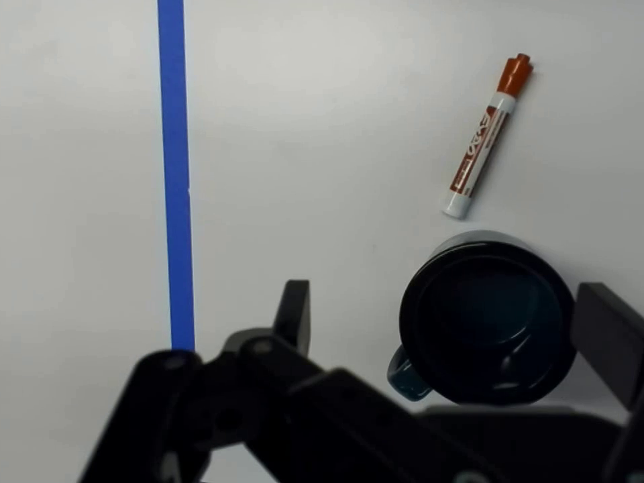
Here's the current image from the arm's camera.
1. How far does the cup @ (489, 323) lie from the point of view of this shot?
approx. 32.8 centimetres
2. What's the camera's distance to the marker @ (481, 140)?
approx. 34.9 centimetres
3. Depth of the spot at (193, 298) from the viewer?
approx. 45.0 centimetres
